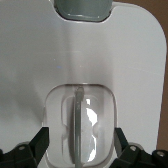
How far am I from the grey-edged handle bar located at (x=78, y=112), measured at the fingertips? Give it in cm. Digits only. 2.9
